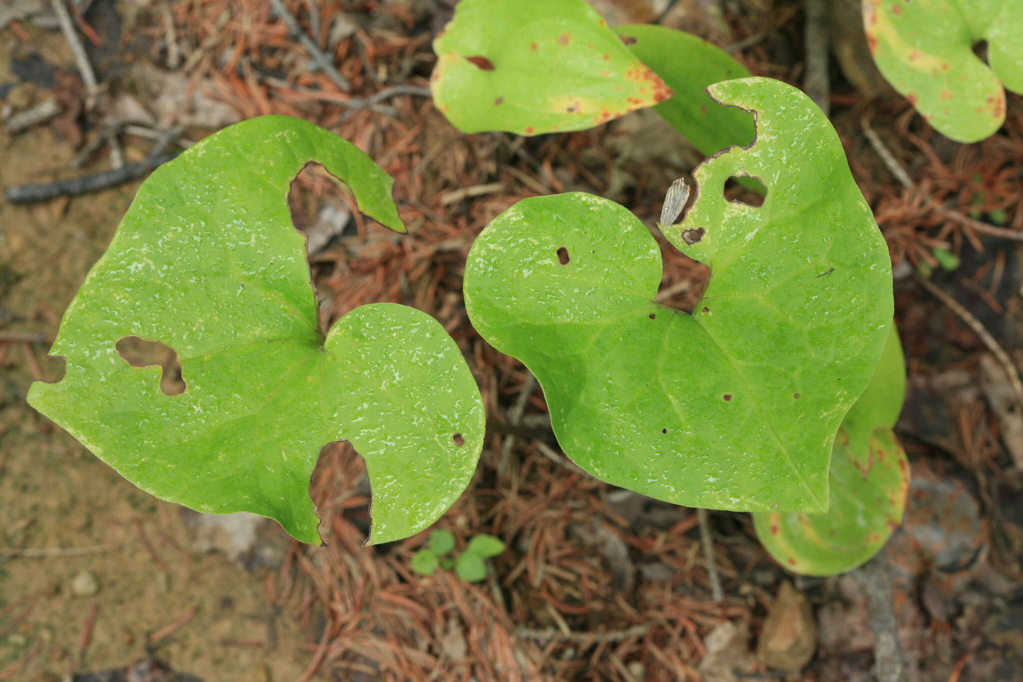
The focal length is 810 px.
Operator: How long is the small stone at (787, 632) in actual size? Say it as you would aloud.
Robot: Two centimetres
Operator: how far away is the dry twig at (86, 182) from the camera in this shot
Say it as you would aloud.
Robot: Twenty-one centimetres
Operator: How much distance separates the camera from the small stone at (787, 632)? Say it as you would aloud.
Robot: Nineteen centimetres
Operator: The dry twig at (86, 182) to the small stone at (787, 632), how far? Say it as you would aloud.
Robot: Twenty-one centimetres
